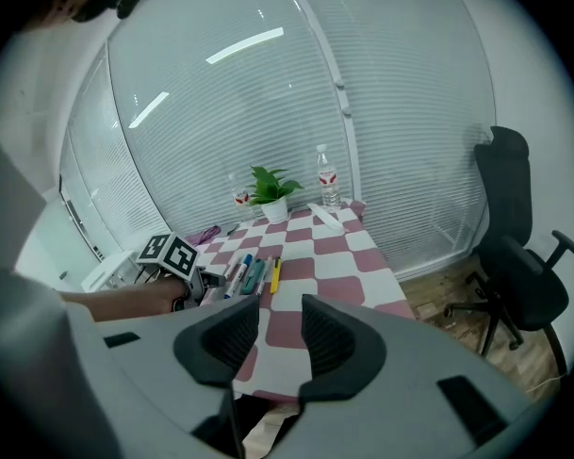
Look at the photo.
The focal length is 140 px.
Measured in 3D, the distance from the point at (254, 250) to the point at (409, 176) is 75.3 cm.
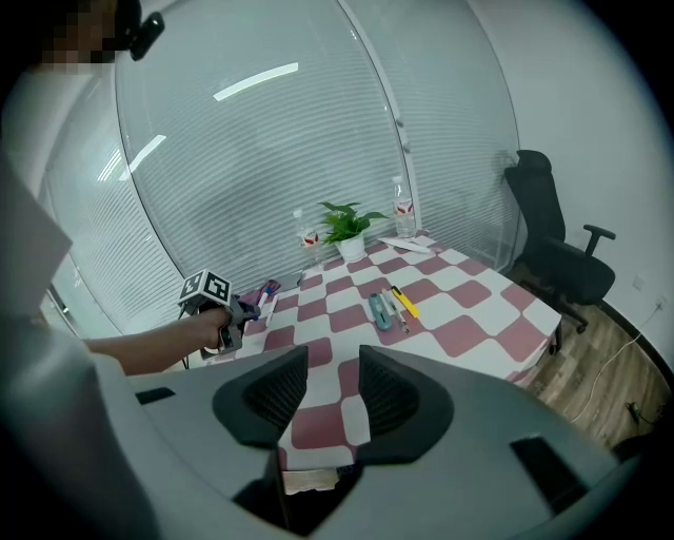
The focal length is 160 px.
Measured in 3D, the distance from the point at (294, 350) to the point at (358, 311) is 27.9 cm.
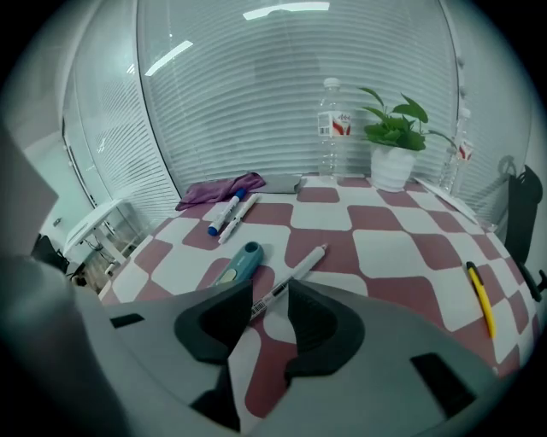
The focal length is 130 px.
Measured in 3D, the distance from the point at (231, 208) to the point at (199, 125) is 35.4 cm.
